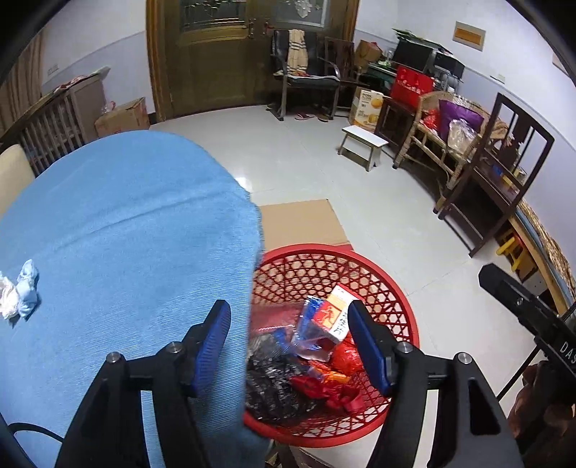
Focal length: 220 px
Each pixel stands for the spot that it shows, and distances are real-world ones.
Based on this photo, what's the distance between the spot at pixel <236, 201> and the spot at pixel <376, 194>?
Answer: around 123.8 centimeters
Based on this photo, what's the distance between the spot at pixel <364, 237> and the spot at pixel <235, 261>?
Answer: around 98.1 centimeters
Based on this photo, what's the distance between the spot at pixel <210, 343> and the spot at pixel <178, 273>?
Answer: around 13.4 centimeters
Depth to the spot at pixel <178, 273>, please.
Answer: around 19.6 centimeters
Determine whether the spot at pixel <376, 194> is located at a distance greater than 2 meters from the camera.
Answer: no
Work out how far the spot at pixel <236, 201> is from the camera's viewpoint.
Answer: around 27.0 centimeters
